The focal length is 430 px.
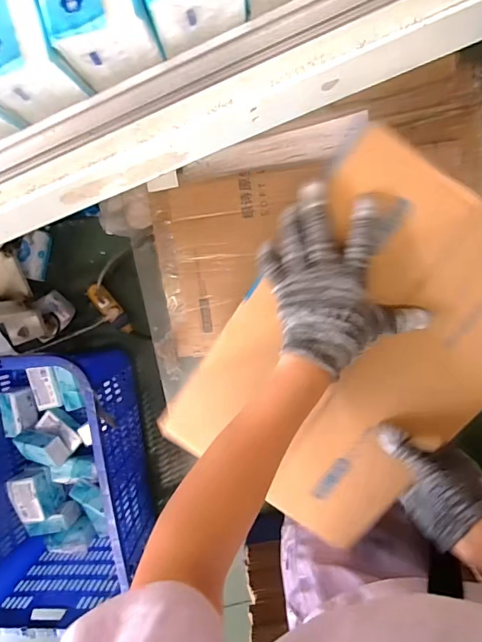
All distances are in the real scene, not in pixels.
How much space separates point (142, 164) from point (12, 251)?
34.57 inches

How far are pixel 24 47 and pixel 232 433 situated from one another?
29.4cm

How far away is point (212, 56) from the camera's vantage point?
0.318m

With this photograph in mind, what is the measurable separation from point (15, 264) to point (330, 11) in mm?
1034

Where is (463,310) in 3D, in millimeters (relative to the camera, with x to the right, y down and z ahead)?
(205, -8, 402)

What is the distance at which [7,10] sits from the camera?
0.277 meters

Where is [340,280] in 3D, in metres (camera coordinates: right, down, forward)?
(0.086, -0.034, 0.378)

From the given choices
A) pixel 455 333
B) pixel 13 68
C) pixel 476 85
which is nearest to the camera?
pixel 13 68

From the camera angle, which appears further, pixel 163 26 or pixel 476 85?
pixel 476 85

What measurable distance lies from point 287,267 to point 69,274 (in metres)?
0.972

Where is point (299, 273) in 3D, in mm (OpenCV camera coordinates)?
(53, -41, 396)

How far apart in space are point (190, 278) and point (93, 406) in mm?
397

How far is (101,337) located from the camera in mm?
1272

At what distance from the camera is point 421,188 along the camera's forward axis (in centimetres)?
38.3

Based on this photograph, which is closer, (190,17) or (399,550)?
(190,17)

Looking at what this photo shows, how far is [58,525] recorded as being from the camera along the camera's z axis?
126.6 cm

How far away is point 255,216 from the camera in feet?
2.330

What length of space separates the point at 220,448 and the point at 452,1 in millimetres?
375

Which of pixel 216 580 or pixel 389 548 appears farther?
pixel 389 548

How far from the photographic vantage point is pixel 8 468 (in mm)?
1235

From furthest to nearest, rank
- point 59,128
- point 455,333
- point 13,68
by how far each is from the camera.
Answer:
point 455,333 → point 59,128 → point 13,68

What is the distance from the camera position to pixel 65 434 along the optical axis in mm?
1229

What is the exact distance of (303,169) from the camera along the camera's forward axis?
2.267 ft
